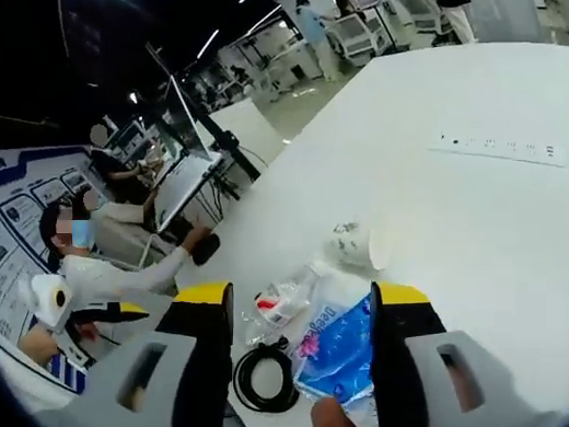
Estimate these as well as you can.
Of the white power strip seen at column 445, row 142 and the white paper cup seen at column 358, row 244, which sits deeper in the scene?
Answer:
the white power strip
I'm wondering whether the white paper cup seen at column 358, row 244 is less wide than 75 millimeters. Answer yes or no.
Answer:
yes
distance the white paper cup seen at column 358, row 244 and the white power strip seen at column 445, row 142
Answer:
275 millimeters
